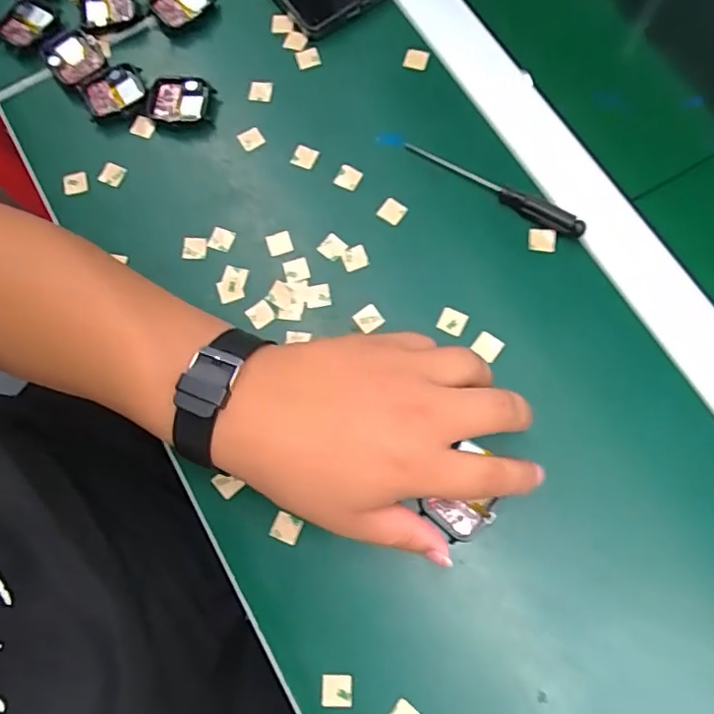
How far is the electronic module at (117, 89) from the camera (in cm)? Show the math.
Edges: (84, 101), (143, 81)
Physical size: about 4.6 cm
Size in pixels = sqrt((143 - 84)^2 + (101 - 81)^2) = 62 px
Focal length: about 570 px
Depth = focal length * physical size / size in pixels = 570 * 4.6 / 62 = 42.3 cm
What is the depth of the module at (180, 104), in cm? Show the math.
Edges: (146, 100), (213, 100)
Physical size: about 4.8 cm
Size in pixels = 213 - 146 = 67 px
Depth = focal length * physical size / size in pixels = 570 * 4.8 / 67 = 40.8 cm
